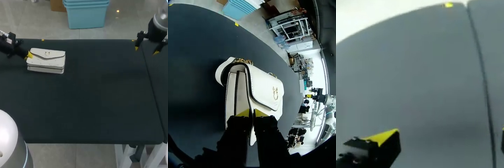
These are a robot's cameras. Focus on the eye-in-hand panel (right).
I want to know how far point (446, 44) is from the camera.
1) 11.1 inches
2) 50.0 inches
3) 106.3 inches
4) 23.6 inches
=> 1
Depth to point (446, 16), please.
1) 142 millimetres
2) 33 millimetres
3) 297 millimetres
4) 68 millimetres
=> 3
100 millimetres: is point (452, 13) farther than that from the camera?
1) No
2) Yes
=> 2
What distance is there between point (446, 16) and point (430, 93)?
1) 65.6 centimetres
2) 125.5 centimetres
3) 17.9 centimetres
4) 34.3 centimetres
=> 3
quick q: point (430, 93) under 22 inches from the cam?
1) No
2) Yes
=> 2
